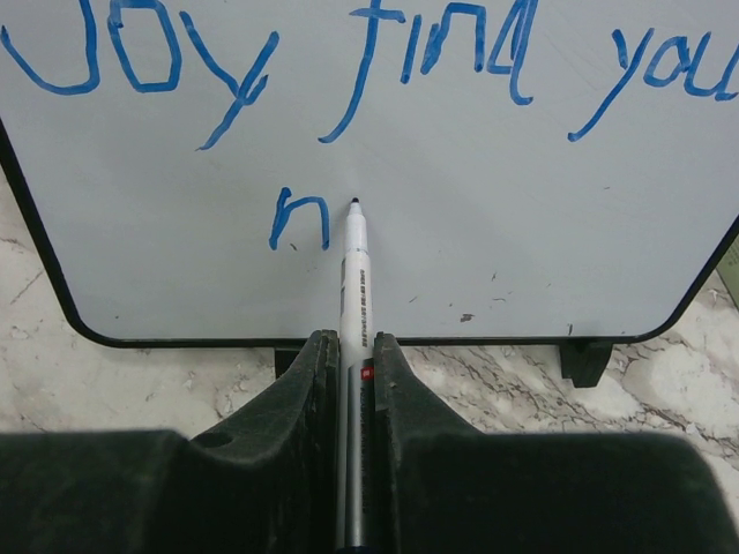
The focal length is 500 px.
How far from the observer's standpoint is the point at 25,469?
4.0cm

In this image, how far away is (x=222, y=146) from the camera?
177 mm

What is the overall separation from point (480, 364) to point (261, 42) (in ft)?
0.655

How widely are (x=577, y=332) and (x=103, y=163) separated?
0.753 feet

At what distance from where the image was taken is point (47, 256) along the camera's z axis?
19.9cm

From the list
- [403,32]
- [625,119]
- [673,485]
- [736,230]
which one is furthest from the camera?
[736,230]

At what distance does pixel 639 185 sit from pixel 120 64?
0.195 meters

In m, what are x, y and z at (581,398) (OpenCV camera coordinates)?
(0.122, 0.070, 0.286)

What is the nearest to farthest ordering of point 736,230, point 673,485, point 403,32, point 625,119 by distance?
point 673,485
point 403,32
point 625,119
point 736,230

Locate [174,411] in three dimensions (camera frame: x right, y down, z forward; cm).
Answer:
(-9.7, 6.7, 25.0)

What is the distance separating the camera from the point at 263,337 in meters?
0.240

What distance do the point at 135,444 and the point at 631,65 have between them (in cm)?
18.9

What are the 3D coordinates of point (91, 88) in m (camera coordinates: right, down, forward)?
(-0.089, -0.060, 0.161)

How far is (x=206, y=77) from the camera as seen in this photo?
16.2cm

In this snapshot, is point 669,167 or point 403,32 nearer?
point 403,32

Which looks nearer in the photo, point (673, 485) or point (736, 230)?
point (673, 485)

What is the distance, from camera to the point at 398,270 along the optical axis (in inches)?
8.69

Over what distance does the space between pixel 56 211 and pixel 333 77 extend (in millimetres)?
115

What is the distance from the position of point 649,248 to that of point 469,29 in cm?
13.3

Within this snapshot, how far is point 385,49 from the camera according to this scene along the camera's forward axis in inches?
6.34

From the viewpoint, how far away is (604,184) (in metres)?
0.200

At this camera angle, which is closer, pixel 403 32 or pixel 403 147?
pixel 403 32

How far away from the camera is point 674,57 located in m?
0.169
